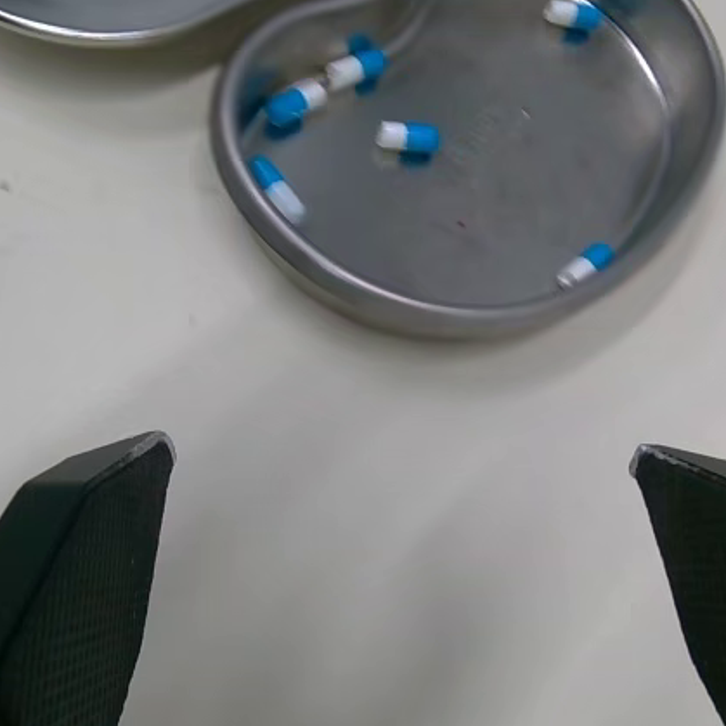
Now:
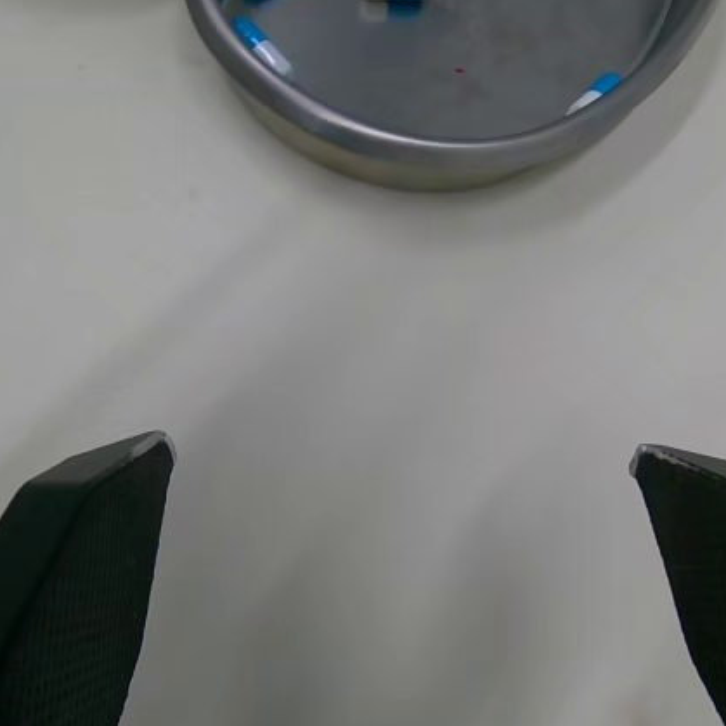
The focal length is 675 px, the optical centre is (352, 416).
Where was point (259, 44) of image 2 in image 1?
[273, 184]
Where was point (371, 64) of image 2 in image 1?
[378, 212]
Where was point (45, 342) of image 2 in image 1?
[28, 457]
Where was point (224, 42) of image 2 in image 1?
[241, 186]
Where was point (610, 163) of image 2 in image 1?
[595, 329]
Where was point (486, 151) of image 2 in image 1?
[480, 317]
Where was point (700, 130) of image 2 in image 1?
[681, 305]
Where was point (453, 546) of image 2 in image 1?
[412, 706]
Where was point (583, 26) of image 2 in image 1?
[579, 195]
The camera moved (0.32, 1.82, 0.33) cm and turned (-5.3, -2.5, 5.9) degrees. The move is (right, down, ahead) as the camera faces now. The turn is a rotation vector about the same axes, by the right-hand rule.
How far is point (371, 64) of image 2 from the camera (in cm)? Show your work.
Same point in image 1: (378, 212)
Lens distortion: small
Corrected for the turn = (378, 212) rotated by (5.3, 2.5, -5.9) degrees = (384, 138)
Parallax in y = 138 - 64 = 74 px
Pixels from centre = 138 - 416 = -278 px
Depth = (focal length · move down - pixels from centre · move ahead) / parallax = (675 · 1.82 - (-278) · 0.33) / 74 = (1228.5 - (-91.74)) / 74 = 1320.24 / 74 = 17.8 cm
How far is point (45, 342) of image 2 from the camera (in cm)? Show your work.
Same point in image 1: (28, 457)
Lens distortion: small
Corrected for the turn = (28, 457) rotated by (5.3, 2.5, -5.9) degrees = (67, 425)
Parallax in y = 425 - 342 = 83 px
Pixels from centre = 425 - 416 = 9 px
Depth = (focal length · move down - pixels from centre · move ahead) / parallax = (675 · 1.82 - 9 · 0.33) / 83 = (1228.5 - 2.97) / 83 = 1225.53 / 83 = 14.8 cm
